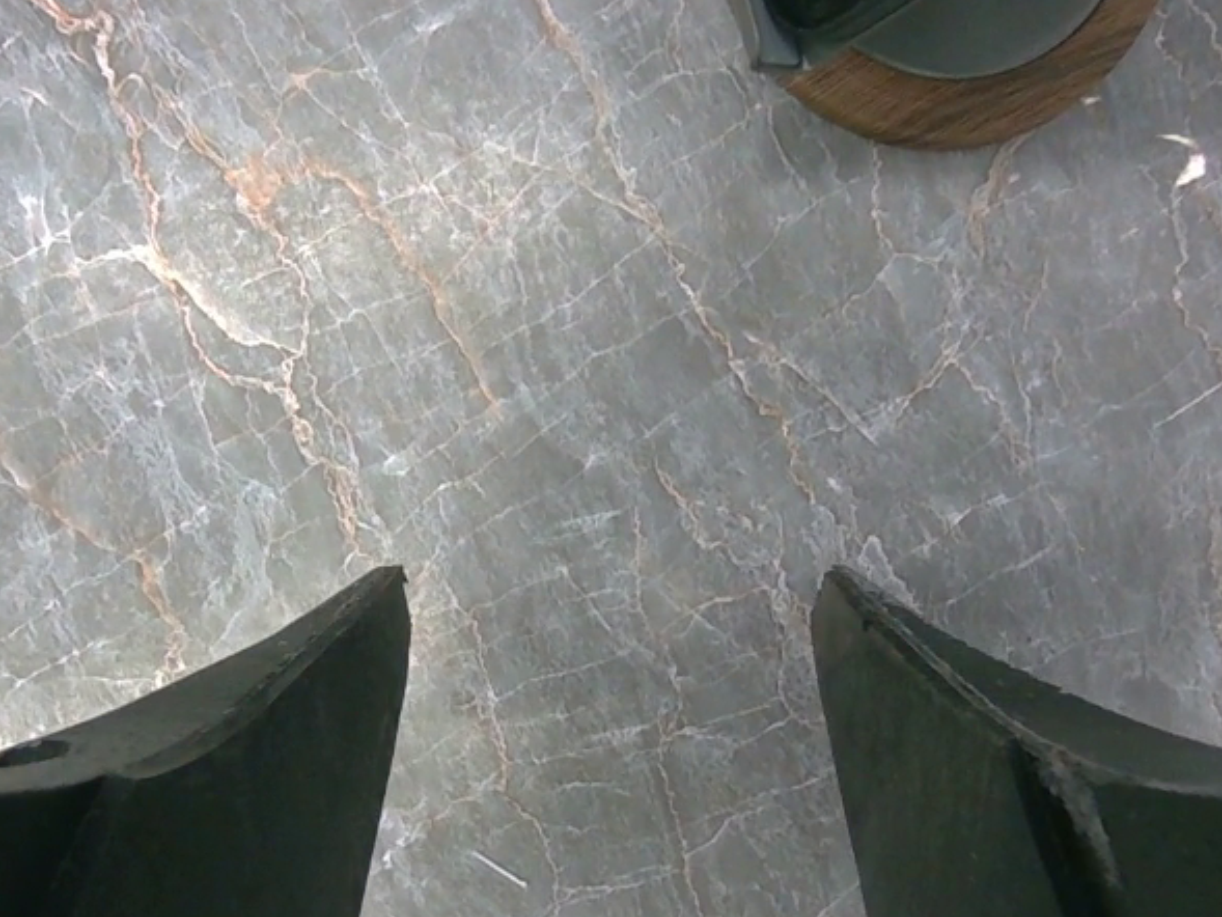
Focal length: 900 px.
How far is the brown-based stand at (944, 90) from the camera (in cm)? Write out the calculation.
Actual size ≈ 6.5 cm
Endpoints: (828, 120), (1133, 42)
Size in the image = √((1133 - 828)² + (120 - 42)²) = 315 px
Depth = focal length · actual size / size in the image = 900 · 6.5 / 315 = 18.6 cm
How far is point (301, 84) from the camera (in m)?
0.187
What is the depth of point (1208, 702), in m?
0.198
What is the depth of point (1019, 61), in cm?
17.9
